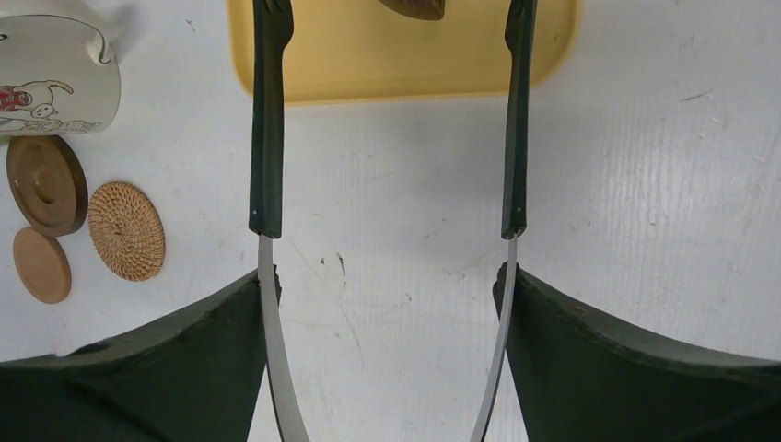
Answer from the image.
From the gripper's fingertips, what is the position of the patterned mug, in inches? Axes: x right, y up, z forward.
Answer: (-9.9, 4.8, 6.0)
